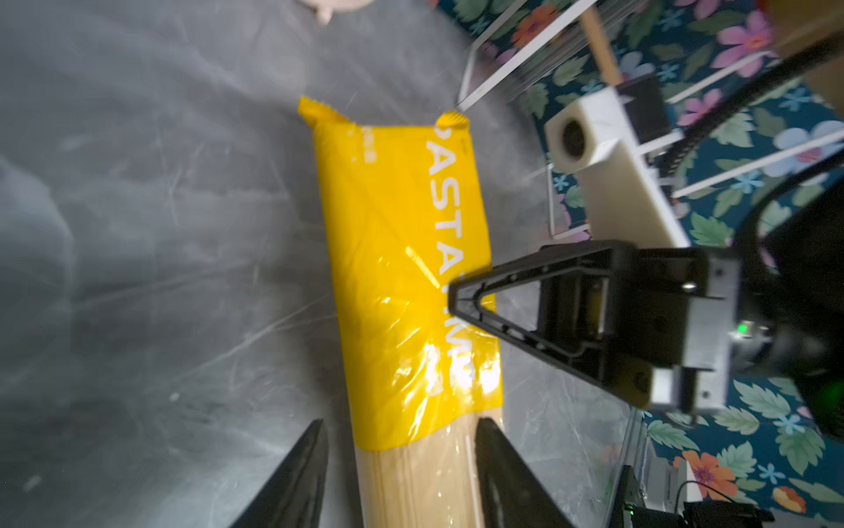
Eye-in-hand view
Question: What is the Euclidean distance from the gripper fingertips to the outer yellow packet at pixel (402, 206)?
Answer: 9.1 cm

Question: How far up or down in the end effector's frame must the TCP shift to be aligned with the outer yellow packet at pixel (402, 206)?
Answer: up by 4.9 cm

